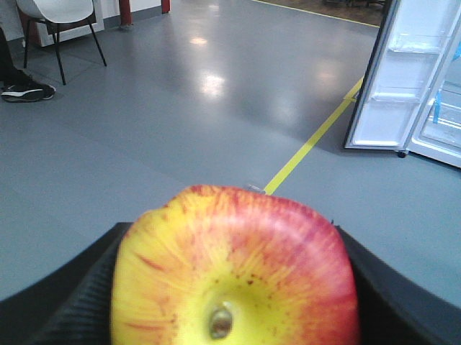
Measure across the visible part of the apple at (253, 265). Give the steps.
True size ≈ 5.9 cm
Edges: (116, 265), (349, 265)
Size in pixels = 349 - 116 = 233 px
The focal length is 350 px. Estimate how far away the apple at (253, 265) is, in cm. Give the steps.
Distance from the camera = focal length × true size / size in pixels = 350 × 5.9 / 233 = 8.9 cm
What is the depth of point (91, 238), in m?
1.51
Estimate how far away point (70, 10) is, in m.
2.59
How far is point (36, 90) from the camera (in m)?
2.40
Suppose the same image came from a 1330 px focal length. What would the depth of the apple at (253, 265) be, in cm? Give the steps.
Distance from the camera = focal length × true size / size in pixels = 1330 × 5.9 / 233 = 33.7 cm
